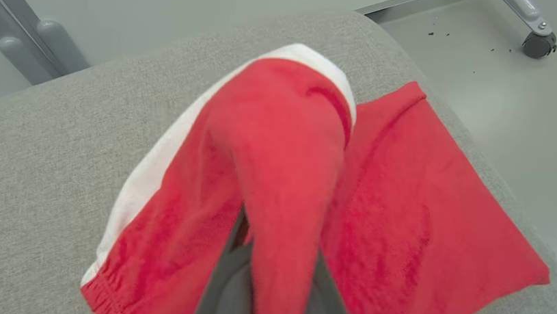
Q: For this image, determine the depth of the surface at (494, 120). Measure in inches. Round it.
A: The distance between the lens and the surface at (494, 120) is 26 inches.
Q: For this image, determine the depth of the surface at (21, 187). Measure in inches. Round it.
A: The distance between the lens and the surface at (21, 187) is 10 inches.
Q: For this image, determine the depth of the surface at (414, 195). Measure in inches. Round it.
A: The distance between the lens and the surface at (414, 195) is 9 inches.
